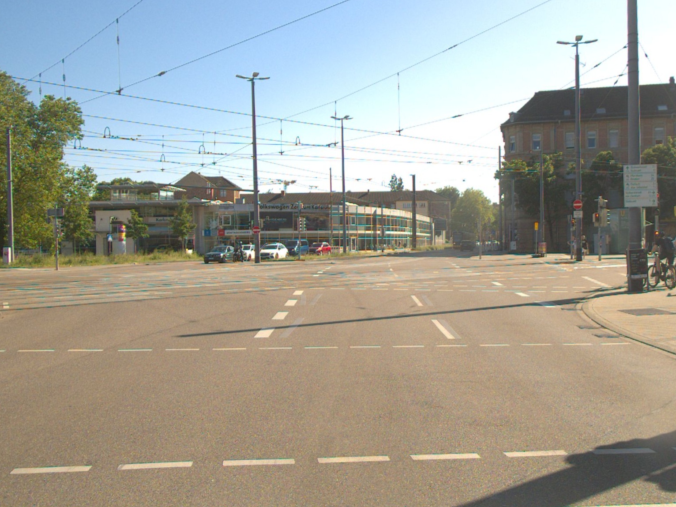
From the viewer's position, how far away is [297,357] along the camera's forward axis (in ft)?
33.3

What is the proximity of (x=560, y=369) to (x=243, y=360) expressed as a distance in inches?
167

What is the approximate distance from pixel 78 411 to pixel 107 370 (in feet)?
7.47

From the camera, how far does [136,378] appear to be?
836cm

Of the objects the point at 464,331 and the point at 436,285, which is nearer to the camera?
the point at 464,331

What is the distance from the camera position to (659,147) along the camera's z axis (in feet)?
253

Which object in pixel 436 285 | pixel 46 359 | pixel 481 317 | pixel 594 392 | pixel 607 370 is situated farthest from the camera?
pixel 436 285

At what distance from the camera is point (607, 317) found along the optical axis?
15.2m

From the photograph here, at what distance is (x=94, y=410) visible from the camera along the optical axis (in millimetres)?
6829

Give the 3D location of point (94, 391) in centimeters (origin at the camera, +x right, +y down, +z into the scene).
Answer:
(-259, 140, 769)

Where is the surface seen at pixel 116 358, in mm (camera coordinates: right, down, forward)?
(-3044, 1380, 9922)

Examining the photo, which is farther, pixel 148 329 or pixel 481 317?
pixel 481 317

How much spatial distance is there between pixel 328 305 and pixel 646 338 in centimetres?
807

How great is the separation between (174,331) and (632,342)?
7946mm

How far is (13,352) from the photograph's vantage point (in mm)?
10488

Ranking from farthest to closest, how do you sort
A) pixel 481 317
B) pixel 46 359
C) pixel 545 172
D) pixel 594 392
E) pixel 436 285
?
pixel 545 172 > pixel 436 285 > pixel 481 317 > pixel 46 359 > pixel 594 392

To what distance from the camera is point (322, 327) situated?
1376 centimetres

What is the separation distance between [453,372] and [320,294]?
39.8 feet

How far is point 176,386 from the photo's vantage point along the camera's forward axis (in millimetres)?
7937

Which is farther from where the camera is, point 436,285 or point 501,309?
point 436,285

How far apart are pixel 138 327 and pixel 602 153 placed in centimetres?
7347

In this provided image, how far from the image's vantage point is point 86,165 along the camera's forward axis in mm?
80148

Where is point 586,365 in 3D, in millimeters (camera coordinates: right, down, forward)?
(3232, 1385, 9178)
